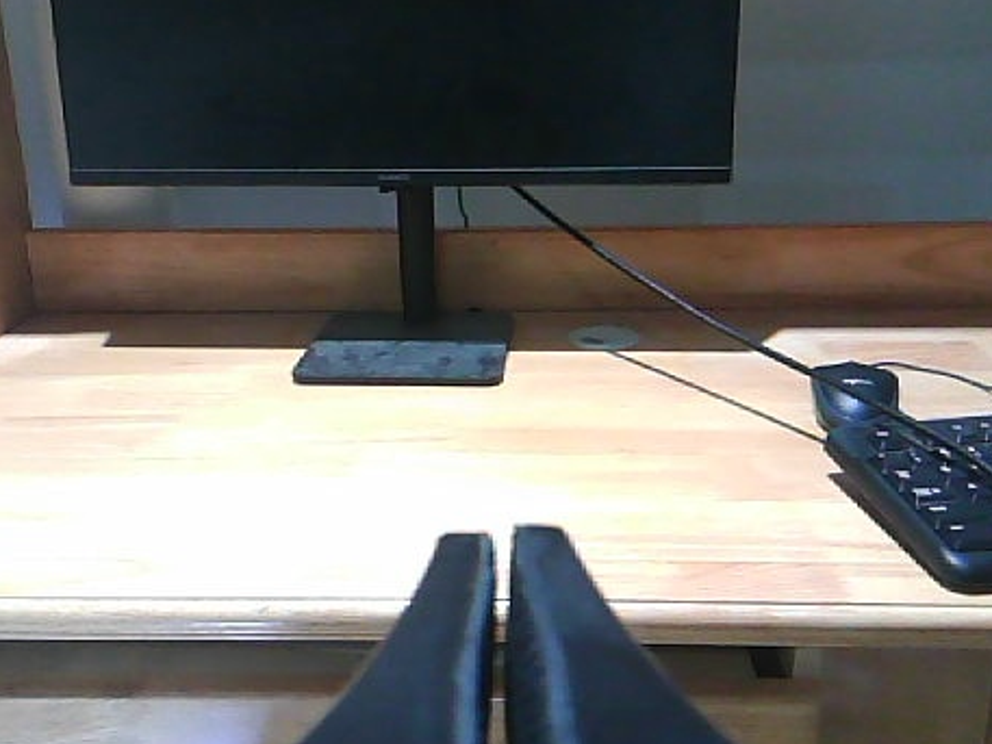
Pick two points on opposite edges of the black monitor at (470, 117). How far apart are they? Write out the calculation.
True size: about 53.7 cm
Edges: (66, 117), (730, 117)
Size in pixels = 730 - 66 = 664 px
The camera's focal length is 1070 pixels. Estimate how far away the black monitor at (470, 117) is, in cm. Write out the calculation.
Distance from the camera = focal length * true size / size in pixels = 1070 * 53.7 / 664 = 86.5 cm
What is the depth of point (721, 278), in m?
1.056
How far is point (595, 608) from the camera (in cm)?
9.7
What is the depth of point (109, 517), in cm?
66.2
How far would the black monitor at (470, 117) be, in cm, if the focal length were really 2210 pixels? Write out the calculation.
Distance from the camera = focal length * true size / size in pixels = 2210 * 53.7 / 664 = 178.7 cm
